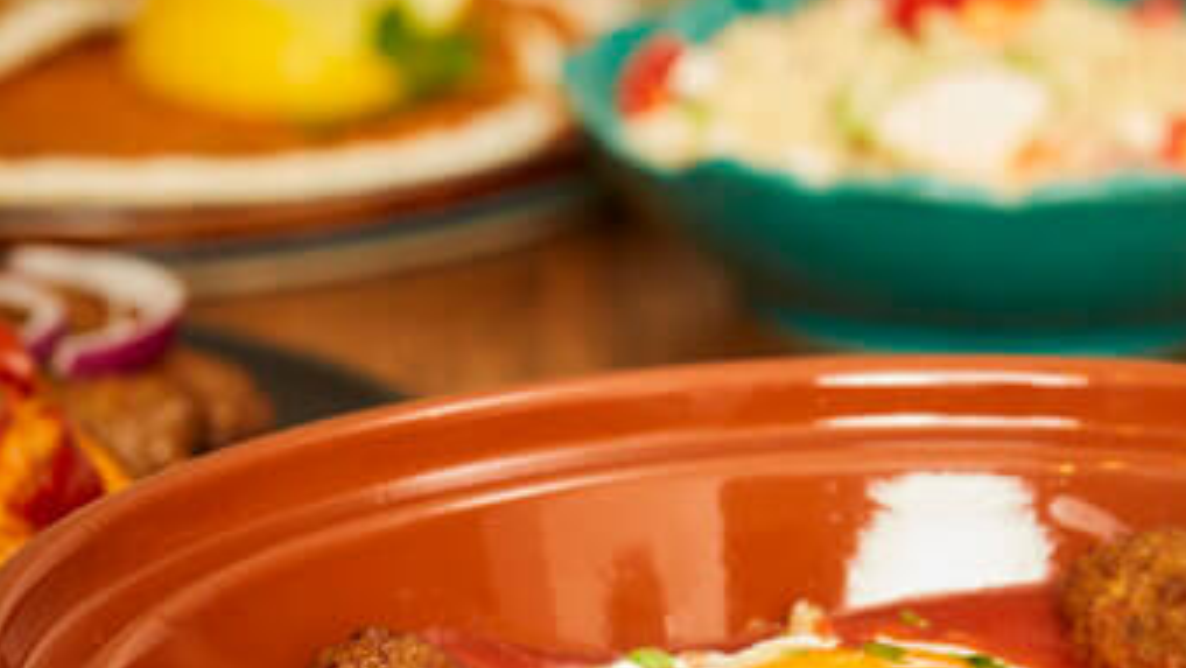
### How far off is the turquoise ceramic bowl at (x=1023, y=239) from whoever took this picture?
About 825 mm

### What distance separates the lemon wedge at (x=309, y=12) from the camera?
About 983 mm

